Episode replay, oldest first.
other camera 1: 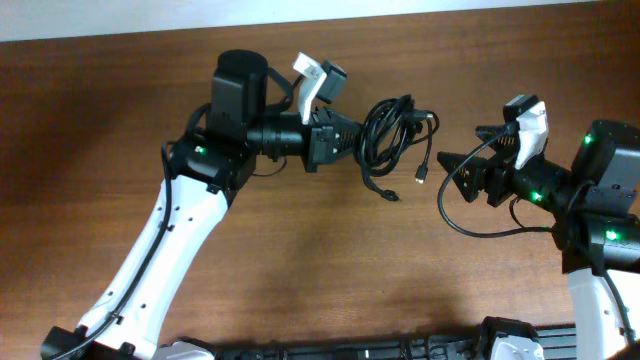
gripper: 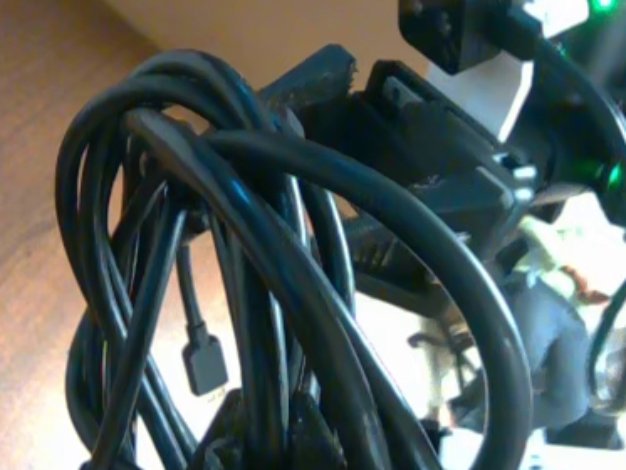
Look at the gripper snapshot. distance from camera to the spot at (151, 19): 31.9 in
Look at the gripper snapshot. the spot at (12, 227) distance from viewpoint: 18.4 in
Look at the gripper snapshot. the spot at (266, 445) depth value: 2.9 in
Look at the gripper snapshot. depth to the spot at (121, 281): 5.1 in
